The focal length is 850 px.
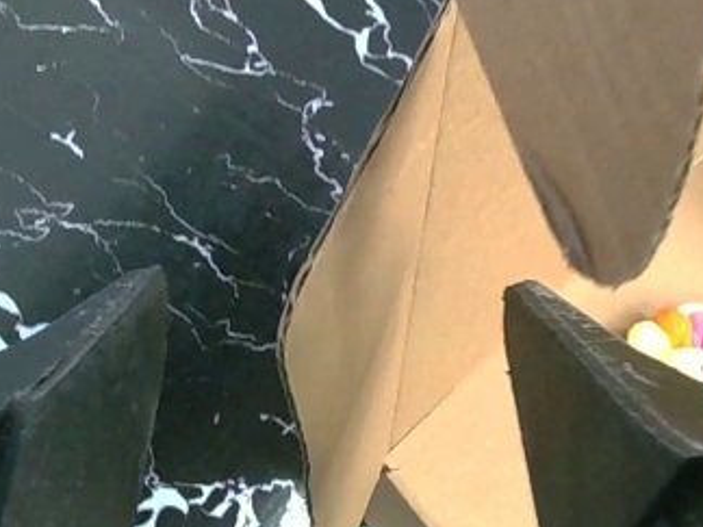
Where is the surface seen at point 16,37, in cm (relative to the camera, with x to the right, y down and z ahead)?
(-14.0, -9.4, 34.6)

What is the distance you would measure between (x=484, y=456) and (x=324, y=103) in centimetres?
16.4

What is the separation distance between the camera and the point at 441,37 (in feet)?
0.407

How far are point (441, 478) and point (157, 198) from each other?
157 millimetres

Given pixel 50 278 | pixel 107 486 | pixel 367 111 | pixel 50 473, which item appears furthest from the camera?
pixel 367 111

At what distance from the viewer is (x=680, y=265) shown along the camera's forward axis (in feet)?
1.292

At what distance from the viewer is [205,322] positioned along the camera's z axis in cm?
33.0

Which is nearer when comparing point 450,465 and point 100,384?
point 100,384

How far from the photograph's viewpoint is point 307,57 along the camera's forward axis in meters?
0.379

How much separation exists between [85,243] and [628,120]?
0.277 m

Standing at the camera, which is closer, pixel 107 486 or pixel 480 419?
pixel 107 486

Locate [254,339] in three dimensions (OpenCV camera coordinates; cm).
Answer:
(-3.7, 2.9, 33.3)

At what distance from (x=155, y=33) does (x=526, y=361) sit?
28.2cm

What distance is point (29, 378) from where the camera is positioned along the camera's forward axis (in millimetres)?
97

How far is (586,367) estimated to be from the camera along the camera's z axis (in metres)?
0.104

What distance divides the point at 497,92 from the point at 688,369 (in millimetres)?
281

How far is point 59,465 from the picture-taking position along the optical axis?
0.319 ft

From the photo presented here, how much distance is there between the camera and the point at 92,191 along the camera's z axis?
1.097ft

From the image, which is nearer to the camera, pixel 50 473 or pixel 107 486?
pixel 50 473

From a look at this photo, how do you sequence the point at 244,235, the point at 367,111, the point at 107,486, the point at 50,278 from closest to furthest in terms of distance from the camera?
the point at 107,486, the point at 50,278, the point at 244,235, the point at 367,111

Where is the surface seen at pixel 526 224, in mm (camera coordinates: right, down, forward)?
(47, -11, 227)

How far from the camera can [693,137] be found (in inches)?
2.95

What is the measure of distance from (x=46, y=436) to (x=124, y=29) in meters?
0.301
